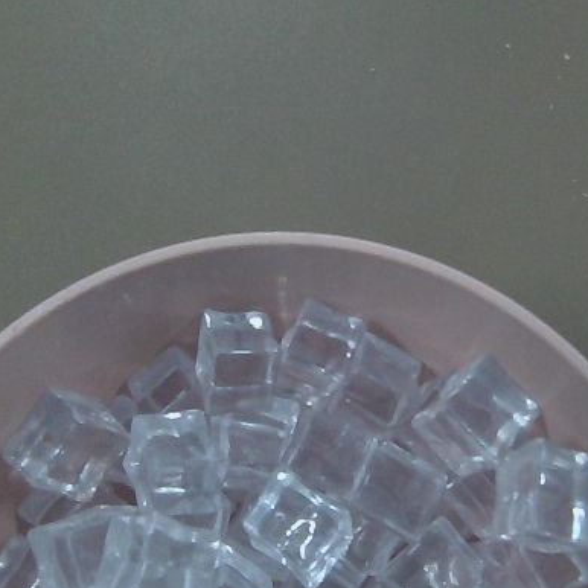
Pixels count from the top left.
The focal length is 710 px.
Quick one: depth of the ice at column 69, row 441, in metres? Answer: 0.190 metres.
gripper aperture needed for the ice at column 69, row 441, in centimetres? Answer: 2.6 centimetres.
